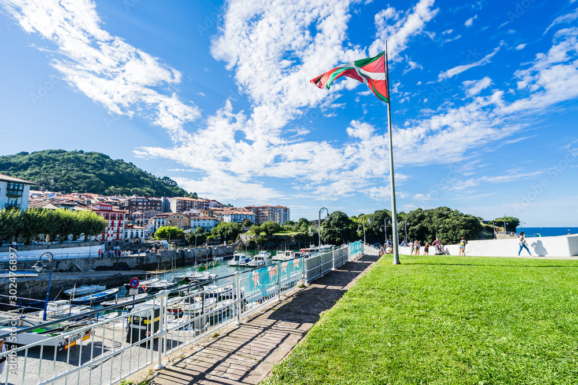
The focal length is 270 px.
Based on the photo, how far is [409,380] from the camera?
3.21 m

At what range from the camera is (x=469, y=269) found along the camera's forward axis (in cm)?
985

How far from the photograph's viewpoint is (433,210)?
6619 cm

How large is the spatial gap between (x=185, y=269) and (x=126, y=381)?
172 feet

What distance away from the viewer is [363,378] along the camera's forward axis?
3289 mm

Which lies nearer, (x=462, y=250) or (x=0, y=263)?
(x=462, y=250)

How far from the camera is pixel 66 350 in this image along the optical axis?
1319 cm

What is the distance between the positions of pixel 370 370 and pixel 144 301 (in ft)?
12.5

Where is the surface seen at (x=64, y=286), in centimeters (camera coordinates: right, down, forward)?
(-2801, 1175, 3316)

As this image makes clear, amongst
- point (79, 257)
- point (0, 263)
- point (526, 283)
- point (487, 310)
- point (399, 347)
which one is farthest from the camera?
point (79, 257)

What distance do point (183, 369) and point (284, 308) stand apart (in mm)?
3287

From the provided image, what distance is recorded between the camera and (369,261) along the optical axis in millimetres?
16562

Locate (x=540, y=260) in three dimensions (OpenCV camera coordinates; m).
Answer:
(11.47, 3.08, 12.11)

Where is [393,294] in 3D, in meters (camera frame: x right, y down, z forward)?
(2.71, 2.66, 6.91)

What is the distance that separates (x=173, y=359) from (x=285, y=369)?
1.92m

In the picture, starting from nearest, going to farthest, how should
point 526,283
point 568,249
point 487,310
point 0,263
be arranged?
1. point 487,310
2. point 526,283
3. point 568,249
4. point 0,263

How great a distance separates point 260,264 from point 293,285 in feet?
136

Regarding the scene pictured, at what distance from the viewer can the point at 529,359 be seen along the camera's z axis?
11.4ft

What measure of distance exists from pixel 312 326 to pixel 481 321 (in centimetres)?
309

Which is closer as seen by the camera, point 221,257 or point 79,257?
point 79,257

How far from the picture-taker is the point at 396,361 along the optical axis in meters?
3.65

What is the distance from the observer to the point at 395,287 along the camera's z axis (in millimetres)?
7660

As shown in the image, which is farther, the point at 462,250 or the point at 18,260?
the point at 18,260
